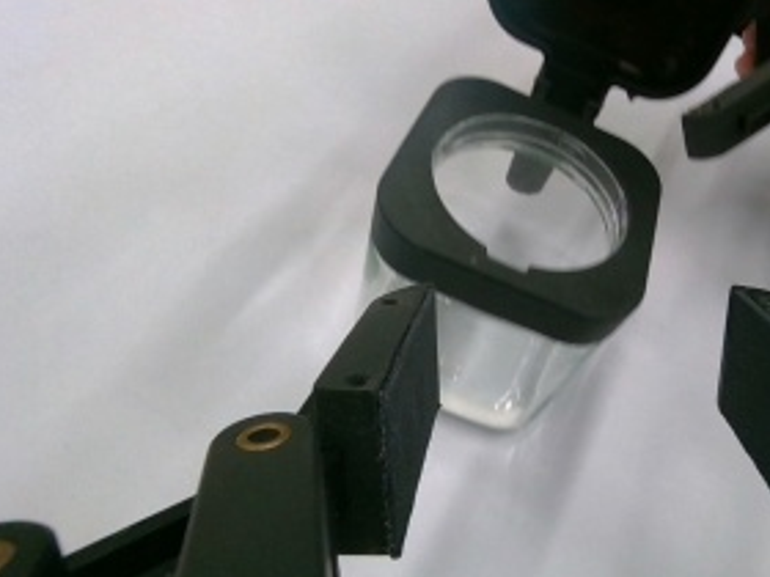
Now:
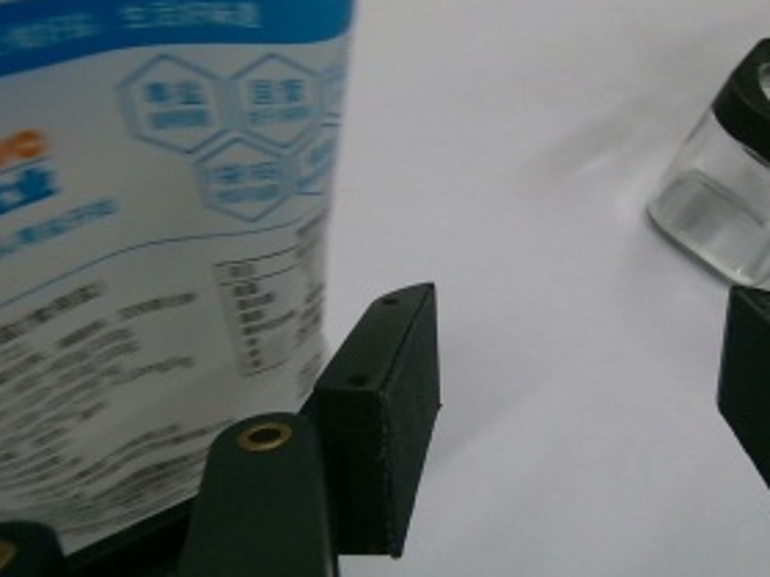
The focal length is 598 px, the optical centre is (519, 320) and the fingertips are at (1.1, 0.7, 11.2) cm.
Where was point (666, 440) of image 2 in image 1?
out of view
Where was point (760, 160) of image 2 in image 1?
[470, 306]
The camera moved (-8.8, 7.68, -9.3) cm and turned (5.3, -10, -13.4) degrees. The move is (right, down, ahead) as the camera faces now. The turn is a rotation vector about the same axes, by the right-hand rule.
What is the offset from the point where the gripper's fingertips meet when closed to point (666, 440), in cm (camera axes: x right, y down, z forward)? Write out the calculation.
Match in image 1: out of view, so can't triangulate
Depth by eye ≈ 23.5 cm
Right of the camera = (x - centre x) * depth / focal length = (666 - 519) * 23.5 / 598 = 5.8 cm
Down from the camera = (y - centre y) * depth / focal length = (440 - 320) * 23.5 / 598 = 4.7 cm
Offset = (right, down, depth) - fingertips = (5.8, 4.7, 23.5) - (1.1, 0.7, 11.2) = (4.7, 4.0, 12.3) cm
Between the fingers? no
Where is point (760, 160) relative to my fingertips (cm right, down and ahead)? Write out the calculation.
Match in image 1: (470, 306)
Lens distortion: small
Corrected for the turn = (470, 306) rotated by (-5.3, 10, 13.4) degrees = (572, 362)
Shift in y = 362 - 160 = 202 px
Pixels from centre = 362 - 320 = 42 px
Depth = (focal length * move down - pixels from centre * move ahead) / shift = (598 * 7.68 - 42 * (-9.3)) / 202 = (4592.64 - (-390.6)) / 202 = 4983.24 / 202 = 24.7 cm
Right of the camera = (x - centre x) * depth / focal length = (760 - 519) * 24.7 / 598 = 10.0 cm
Down from the camera = (y - centre y) * depth / focal length = (160 - 320) * 24.7 / 598 = -6.6 cm
Offset = (right, down, depth) - fingertips = (10.0, -6.6, 24.7) - (1.1, 0.7, 11.2) = (8.9, -7.3, 13.5) cm
Between the fingers? no
